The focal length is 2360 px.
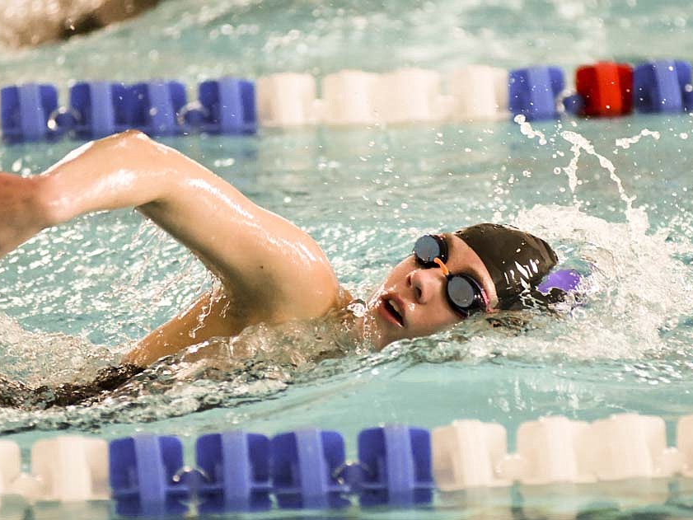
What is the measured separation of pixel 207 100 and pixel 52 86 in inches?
24.1

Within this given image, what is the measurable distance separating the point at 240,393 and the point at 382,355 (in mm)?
369

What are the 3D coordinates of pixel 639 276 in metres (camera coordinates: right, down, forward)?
(0.77, 0.04, 6.18)

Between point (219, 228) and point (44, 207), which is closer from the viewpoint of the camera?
point (44, 207)

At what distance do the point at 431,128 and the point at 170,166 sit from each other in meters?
5.77

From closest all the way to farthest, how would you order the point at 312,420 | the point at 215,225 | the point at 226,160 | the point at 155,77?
the point at 215,225 → the point at 312,420 → the point at 226,160 → the point at 155,77

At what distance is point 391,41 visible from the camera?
12.1 metres

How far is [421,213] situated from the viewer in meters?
7.52

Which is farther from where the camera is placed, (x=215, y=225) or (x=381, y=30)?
(x=381, y=30)

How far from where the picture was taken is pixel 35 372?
17.3 ft

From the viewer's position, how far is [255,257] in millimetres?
4292

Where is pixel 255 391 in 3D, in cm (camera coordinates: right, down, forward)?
(-19, 27, 488)

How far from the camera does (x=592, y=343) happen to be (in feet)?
17.8

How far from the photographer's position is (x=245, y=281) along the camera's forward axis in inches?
175

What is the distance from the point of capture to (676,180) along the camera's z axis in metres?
8.01

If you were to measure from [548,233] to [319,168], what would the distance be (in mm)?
1982

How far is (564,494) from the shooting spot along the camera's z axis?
14.6 feet

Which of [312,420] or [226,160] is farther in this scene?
[226,160]

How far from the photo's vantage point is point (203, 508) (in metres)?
4.32

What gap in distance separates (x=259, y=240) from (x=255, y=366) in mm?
646

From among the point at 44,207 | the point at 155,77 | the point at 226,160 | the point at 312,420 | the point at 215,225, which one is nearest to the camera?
the point at 44,207

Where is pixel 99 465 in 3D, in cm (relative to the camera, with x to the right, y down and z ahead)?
(-47, 39, 444)

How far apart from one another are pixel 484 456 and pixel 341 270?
219cm
